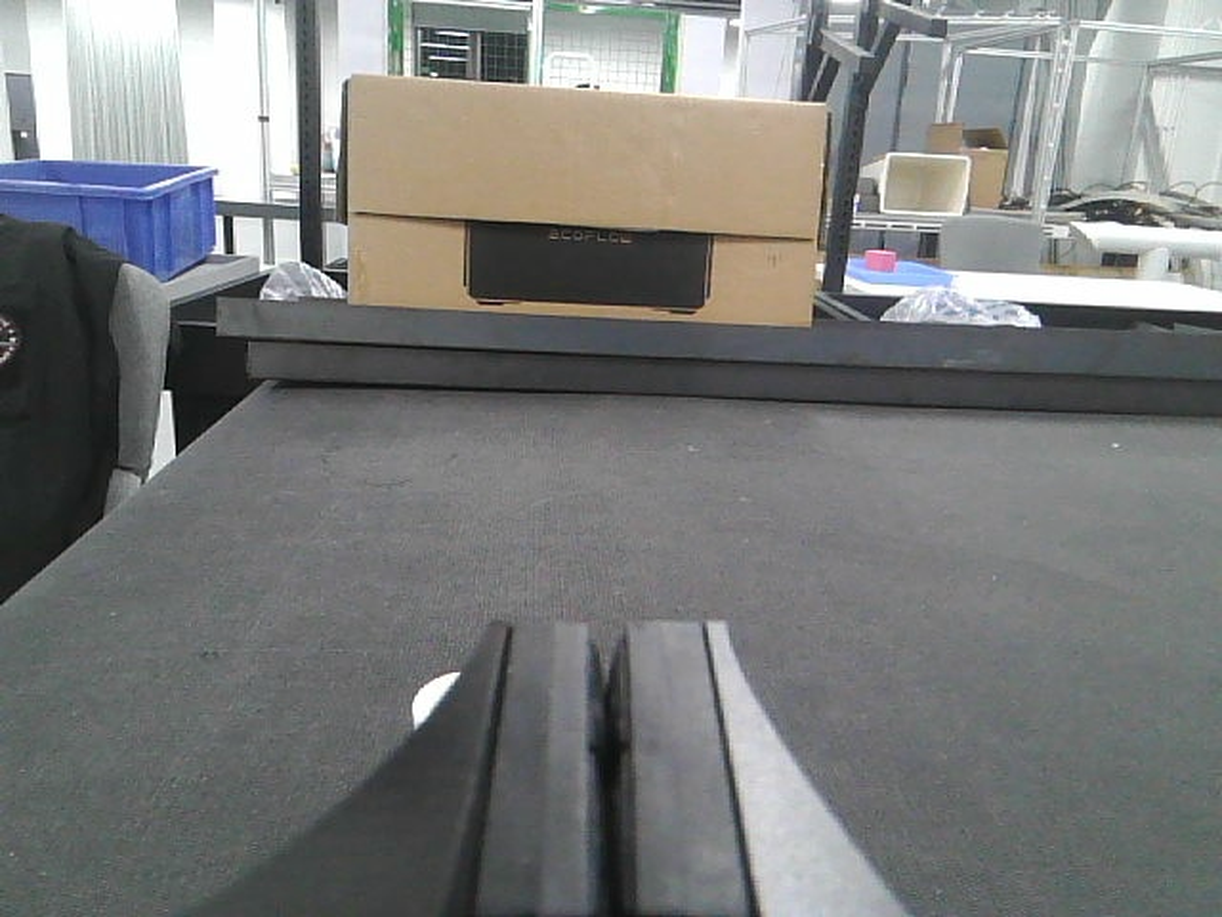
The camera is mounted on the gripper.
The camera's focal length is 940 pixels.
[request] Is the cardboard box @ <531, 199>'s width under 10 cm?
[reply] No
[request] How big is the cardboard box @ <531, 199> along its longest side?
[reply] 45.9 cm
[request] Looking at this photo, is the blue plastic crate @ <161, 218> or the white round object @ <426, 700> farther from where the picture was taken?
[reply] The blue plastic crate
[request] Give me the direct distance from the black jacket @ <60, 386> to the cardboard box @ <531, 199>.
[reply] 57.5 cm
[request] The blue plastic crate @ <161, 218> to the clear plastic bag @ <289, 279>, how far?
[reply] 50.3 cm
